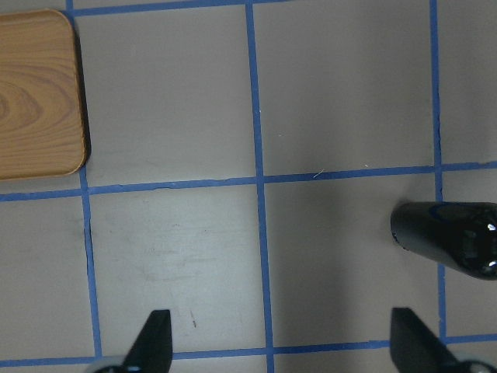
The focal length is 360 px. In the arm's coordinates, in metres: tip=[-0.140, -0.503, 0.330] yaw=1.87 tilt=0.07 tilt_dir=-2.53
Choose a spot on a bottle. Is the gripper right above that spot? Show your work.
Bottle: at (450, 238)
Going straight down, the gripper lands at: (265, 219)
Gap right in the picture ≈ 0.177 m
Gap up in the picture ≈ 0.000 m
Picture right, in the arm's axes = (cos(yaw), sin(yaw)) = (cos(1.87), sin(1.87)) = (-0.295, 0.956)
Picture up, in the arm's axes = (-sin(yaw), cos(yaw)) = (-0.956, -0.295)
Move = gap right * picture right + gap up * picture up = 0.177 * (-0.295, 0.956) + 0.000 * (-0.956, -0.295) = (-0.052, 0.169) m
New position = tip + move = (-0.140, -0.503) + (-0.052, 0.169) = (-0.192, -0.334) m
Distance to move = sqrt((-0.052)^2 + 0.169^2) = 0.177 m
Lined up (within 0.02 m)? 0.177 >= 0.02, so no
